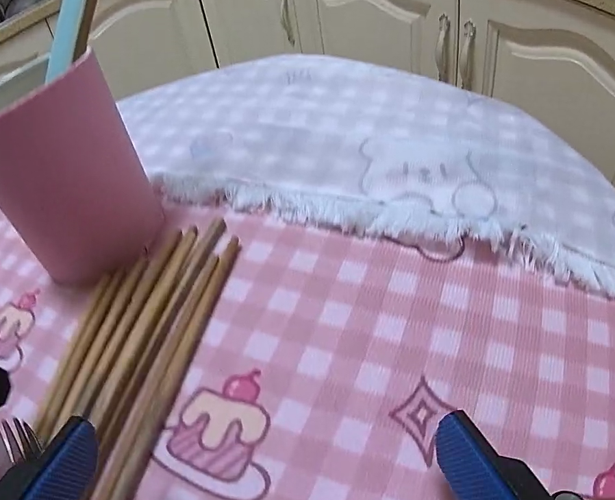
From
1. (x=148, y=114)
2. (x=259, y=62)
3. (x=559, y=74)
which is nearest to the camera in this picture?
(x=148, y=114)

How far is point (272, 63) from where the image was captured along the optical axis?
37.0cm

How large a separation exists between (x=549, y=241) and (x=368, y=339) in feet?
0.336

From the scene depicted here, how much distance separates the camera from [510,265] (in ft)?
0.615

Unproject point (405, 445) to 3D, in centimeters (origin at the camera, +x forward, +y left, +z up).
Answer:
(13.7, -3.6, -6.9)

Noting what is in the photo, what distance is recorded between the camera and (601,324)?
159mm

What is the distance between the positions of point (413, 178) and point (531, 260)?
0.081 metres

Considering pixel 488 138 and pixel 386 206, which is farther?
pixel 488 138

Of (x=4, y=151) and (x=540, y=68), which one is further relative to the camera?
(x=540, y=68)

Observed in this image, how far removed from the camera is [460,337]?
165mm

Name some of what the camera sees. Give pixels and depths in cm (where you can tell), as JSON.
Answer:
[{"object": "cup", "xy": [59, 177], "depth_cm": 16.6}, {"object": "chopsticks", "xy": [155, 342], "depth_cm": 17.4}, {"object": "metal fork", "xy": [11, 459]}]

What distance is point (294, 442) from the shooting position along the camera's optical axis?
0.467ft

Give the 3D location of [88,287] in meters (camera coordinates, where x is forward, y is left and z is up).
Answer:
(0.207, 0.118, -0.018)

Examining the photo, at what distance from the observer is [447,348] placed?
16.3cm

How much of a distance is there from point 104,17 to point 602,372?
47.43 inches

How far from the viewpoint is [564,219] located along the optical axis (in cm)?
20.2

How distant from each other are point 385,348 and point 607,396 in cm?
10.1

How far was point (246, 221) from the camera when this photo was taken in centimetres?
22.6
